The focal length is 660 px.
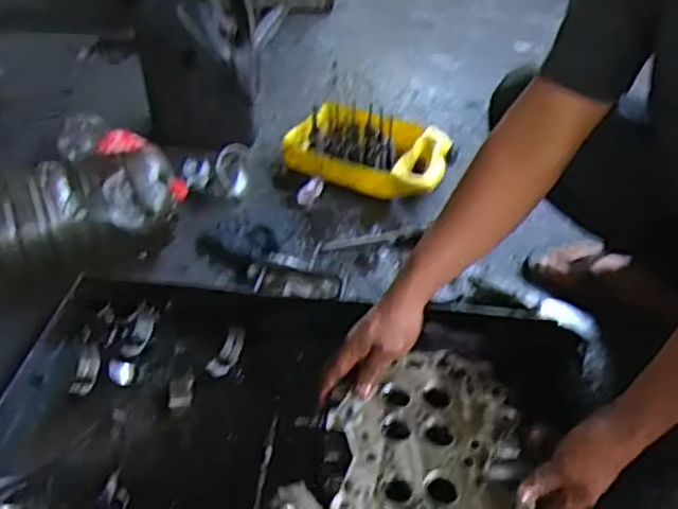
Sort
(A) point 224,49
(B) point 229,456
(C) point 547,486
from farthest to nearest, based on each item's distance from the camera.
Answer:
(A) point 224,49 > (B) point 229,456 > (C) point 547,486

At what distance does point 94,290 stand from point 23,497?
1.073ft

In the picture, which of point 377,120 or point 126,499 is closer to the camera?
point 126,499

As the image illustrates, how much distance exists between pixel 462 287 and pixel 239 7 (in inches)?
25.09

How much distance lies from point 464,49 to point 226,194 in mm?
866

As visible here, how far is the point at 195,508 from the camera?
28.93 inches

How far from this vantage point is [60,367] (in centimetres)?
89.0

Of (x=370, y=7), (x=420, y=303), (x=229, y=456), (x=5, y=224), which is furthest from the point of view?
(x=370, y=7)

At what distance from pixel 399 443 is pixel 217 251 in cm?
51.5

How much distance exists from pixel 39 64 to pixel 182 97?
775 mm

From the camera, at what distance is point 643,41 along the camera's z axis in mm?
666

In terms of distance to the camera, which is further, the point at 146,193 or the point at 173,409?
the point at 146,193

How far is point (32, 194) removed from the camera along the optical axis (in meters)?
0.92

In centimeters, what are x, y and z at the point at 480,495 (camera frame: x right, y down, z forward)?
(13.3, 22.7, 61.6)

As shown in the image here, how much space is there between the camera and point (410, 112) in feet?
4.57

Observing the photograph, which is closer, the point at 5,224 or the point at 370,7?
the point at 5,224

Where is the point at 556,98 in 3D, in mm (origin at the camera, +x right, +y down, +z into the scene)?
(230, -165, 694)

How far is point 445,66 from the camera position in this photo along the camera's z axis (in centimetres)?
163.1

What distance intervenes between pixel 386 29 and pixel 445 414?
137.6cm

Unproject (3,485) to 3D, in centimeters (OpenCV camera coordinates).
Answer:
(-37.0, 25.5, 72.4)

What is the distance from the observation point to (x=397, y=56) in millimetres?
1667

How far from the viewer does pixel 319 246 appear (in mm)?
1088

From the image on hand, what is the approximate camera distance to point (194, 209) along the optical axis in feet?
3.77
